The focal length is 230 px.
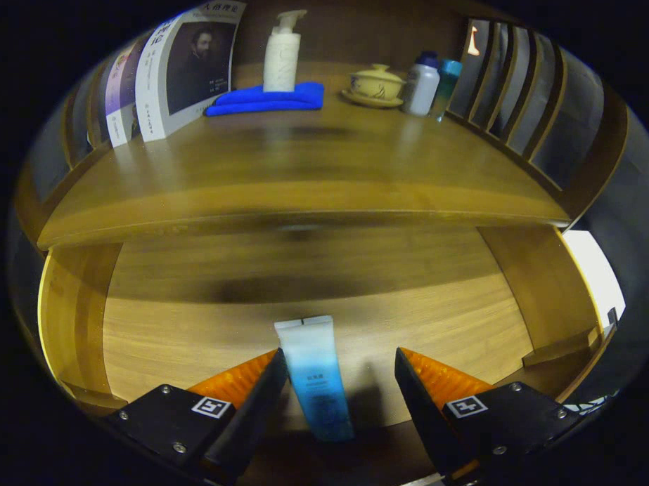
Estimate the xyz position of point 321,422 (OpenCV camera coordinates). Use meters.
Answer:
(-0.005, 0.136, 0.107)

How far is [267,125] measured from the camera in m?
0.178

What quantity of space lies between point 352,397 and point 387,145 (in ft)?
0.746

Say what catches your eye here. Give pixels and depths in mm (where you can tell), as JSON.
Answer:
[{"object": "folded blue cloth", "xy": [269, 98], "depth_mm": 207}, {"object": "wooden drawer", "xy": [74, 310]}, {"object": "pump bottle", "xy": [282, 54]}, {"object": "lidded yellow cup", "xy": [376, 84]}, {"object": "countertop stand books", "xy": [179, 64]}, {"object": "white-and-blue tube", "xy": [316, 377]}]

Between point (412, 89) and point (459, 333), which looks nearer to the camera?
point (459, 333)

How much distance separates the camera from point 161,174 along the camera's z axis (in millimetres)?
121

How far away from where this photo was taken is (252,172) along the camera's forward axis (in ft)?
0.397

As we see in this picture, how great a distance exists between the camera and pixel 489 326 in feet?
0.573

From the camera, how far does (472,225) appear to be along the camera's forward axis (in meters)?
0.118

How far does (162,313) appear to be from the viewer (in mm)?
167

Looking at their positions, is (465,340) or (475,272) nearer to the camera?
(465,340)

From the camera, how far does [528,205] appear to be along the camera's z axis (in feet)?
0.435

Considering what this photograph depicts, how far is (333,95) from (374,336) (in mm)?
387

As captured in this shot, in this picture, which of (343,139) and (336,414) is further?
(343,139)

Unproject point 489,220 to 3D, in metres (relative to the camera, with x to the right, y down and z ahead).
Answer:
(0.103, -0.018, 0.117)

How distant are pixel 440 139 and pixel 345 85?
0.235m

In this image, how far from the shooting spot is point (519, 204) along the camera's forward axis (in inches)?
5.17

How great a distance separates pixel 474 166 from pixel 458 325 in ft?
0.555
